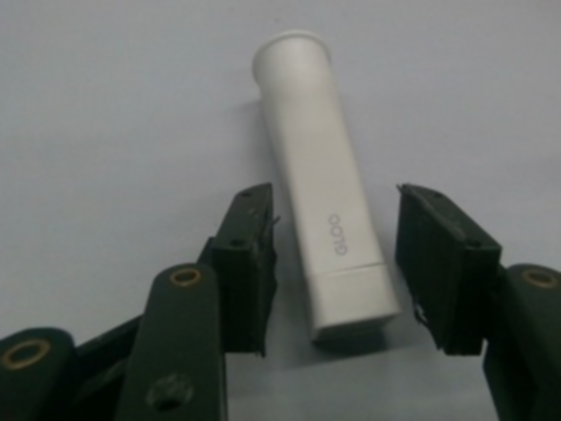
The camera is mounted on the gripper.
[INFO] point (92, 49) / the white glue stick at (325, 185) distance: 12.1cm
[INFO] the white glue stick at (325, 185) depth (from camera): 9.7cm
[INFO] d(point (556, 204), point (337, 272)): 8.0cm
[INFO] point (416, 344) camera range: 9.6cm
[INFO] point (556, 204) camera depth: 11.4cm
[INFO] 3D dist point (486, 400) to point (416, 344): 2.0cm
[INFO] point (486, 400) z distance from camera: 8.9cm
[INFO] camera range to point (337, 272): 8.6cm
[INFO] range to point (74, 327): 10.1cm
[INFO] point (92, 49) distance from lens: 15.6cm
